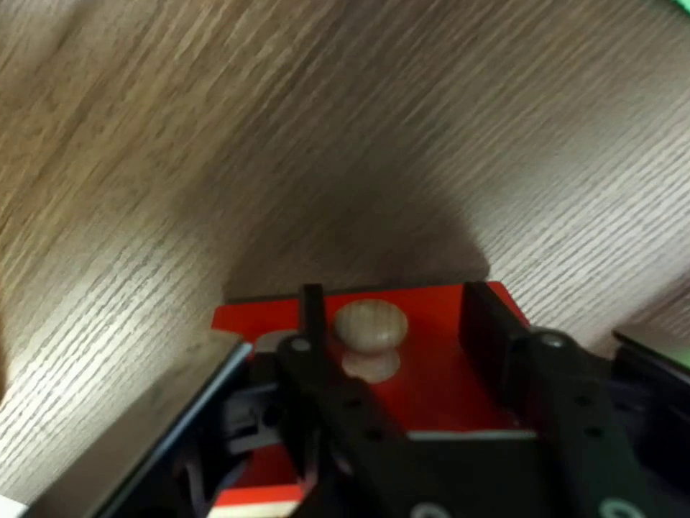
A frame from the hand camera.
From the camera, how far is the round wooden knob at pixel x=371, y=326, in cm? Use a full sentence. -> The estimated depth of the round wooden knob at pixel x=371, y=326 from the camera is 18.2 cm.
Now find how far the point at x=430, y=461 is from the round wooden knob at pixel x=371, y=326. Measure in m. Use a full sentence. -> The distance of the round wooden knob at pixel x=371, y=326 from the point at x=430, y=461 is about 0.093 m.
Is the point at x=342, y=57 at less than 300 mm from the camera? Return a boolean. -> True
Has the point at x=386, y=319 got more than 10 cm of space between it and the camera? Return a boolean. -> True
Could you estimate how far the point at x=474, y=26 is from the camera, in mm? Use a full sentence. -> The point at x=474, y=26 is at a depth of 170 mm.
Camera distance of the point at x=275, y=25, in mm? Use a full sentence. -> The distance between the lens and the point at x=275, y=25 is 167 mm.
